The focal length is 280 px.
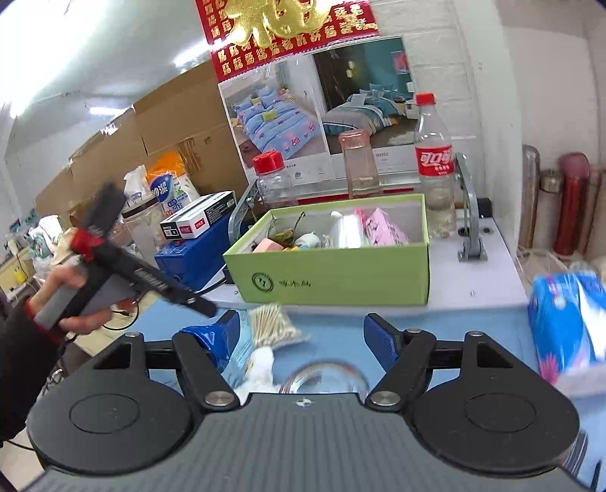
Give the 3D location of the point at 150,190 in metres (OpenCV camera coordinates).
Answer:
(-0.423, -0.155, 0.685)

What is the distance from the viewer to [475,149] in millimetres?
470

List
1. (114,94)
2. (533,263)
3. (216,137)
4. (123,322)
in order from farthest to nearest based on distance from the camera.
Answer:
1. (114,94)
2. (216,137)
3. (123,322)
4. (533,263)

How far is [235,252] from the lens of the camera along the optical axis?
42.0 centimetres

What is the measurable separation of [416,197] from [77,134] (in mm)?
3540

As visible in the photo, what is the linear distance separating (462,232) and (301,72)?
1.419 feet

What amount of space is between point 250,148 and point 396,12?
0.437m

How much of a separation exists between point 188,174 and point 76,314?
53.5cm

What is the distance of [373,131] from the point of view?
1.703 ft

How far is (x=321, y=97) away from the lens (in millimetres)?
509

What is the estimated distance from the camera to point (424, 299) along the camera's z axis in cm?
32.1

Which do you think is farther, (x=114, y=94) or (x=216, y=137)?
(x=114, y=94)

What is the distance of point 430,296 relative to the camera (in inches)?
13.36

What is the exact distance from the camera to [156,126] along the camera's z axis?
0.662 metres

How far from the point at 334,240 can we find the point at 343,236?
2.0 centimetres

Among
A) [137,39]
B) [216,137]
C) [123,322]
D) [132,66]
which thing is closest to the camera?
[123,322]

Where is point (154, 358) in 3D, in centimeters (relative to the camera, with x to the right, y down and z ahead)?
(-4.9, 3.6, 7.8)

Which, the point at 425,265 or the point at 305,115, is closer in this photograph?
the point at 425,265

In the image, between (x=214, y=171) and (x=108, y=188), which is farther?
(x=214, y=171)

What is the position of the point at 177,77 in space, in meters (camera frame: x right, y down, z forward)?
(-0.322, -0.431, 0.568)

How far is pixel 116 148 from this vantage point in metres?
0.757

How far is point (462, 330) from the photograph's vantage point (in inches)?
11.28

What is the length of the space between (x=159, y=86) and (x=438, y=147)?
2.262ft
